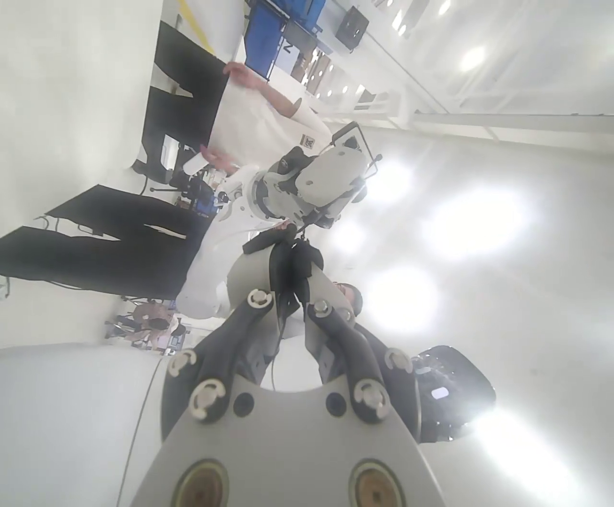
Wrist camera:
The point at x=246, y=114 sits 0.97 m from the camera.
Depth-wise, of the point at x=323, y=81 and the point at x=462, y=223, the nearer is the point at x=462, y=223.
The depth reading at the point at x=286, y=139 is 1.03 m.
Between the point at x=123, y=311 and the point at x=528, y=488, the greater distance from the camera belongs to the point at x=123, y=311.
